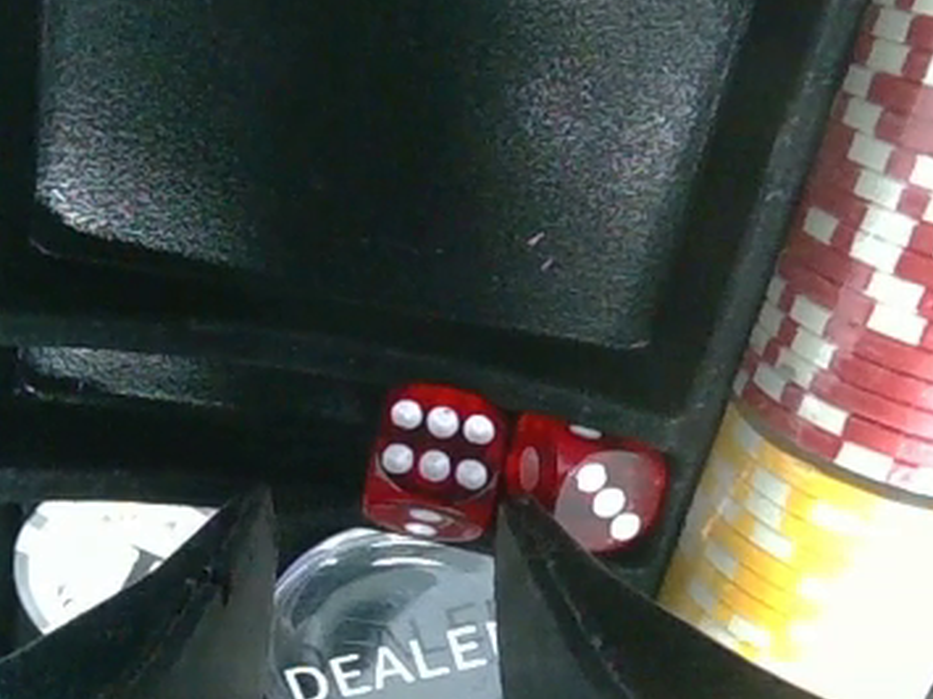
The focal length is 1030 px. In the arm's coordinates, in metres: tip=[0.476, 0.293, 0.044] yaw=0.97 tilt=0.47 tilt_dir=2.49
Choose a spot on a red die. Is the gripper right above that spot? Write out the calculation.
Red die: at (434, 471)
Where the gripper would land: (382, 515)
Error right in the picture ≈ 0.007 m
Error up in the picture ≈ 0.011 m
Picture right, in the arm's axes = (cos(yaw), sin(yaw)) = (cos(0.97), sin(0.97)) = (0.565, 0.825)
Picture up, in the arm's axes = (-sin(yaw), cos(yaw)) = (-0.825, 0.565)
Move = error right × picture right + error up × picture up = 0.007 × (0.565, 0.825) + 0.011 × (-0.825, 0.565) = (-0.005, 0.012) m
Goal = tip + move = (0.476, 0.293) + (-0.005, 0.012) = (0.471, 0.305) m
Distance to move = √((-0.005)² + 0.012²) = 0.013 m
Lined up (within 0.02 m)? 0.013 < 0.02, so yes
